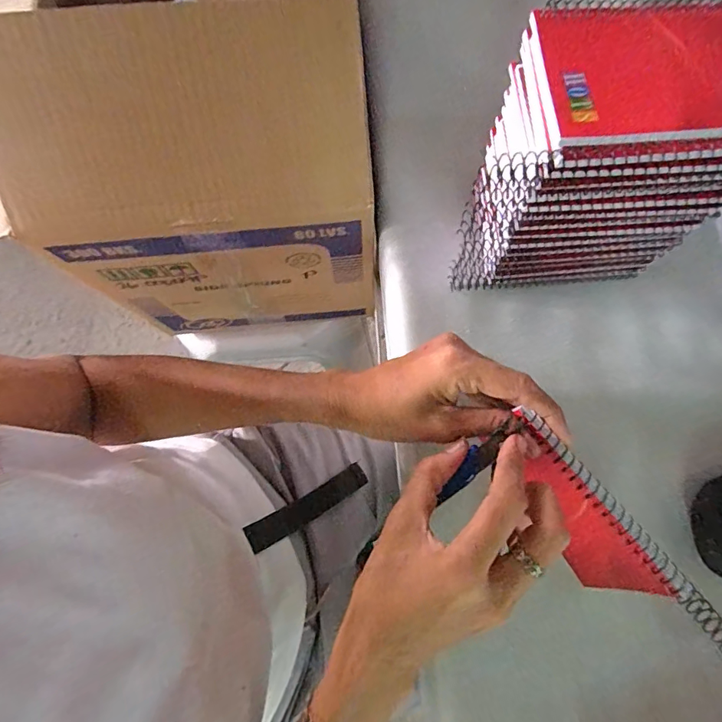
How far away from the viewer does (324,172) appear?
13.61 inches

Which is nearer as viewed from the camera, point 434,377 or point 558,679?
point 434,377

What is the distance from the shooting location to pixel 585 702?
314 mm

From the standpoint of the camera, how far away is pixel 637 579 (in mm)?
274

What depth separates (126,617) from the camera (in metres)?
0.248

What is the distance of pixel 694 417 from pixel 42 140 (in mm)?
523

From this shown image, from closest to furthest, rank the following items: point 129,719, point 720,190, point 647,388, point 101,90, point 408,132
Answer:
point 129,719
point 720,190
point 101,90
point 647,388
point 408,132

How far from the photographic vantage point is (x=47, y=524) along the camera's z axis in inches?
8.79

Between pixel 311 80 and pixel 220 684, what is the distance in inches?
15.47

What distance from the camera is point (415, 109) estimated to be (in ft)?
1.403

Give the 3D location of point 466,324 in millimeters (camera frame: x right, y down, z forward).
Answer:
(86, -31, 372)

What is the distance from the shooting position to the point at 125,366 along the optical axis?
351 mm

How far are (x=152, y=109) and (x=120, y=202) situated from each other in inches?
2.79

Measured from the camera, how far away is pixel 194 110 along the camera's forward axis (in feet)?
1.066

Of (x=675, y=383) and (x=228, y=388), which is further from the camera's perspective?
(x=675, y=383)

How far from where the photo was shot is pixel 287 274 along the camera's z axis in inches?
18.14

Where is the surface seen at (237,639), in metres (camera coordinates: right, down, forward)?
(-0.080, 0.179, 0.317)

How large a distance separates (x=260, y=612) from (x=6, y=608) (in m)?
0.186

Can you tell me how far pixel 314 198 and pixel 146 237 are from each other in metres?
0.138

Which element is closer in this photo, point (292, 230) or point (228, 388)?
point (228, 388)

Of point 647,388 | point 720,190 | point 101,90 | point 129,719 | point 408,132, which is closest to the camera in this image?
point 129,719

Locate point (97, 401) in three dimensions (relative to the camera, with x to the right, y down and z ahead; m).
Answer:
(-0.192, 0.027, 0.349)

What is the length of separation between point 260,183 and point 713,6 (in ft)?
0.987
